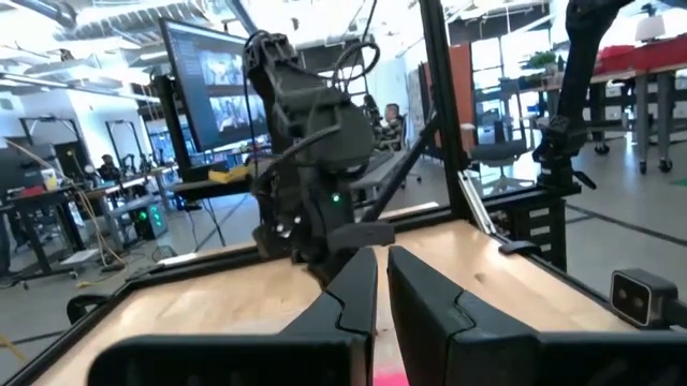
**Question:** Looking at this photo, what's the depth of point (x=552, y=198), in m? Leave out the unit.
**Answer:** 0.78

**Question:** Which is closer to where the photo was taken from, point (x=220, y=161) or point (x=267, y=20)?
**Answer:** point (x=220, y=161)

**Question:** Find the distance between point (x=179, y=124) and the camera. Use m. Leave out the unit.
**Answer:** 1.26

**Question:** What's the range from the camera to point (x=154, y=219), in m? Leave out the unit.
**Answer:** 4.30

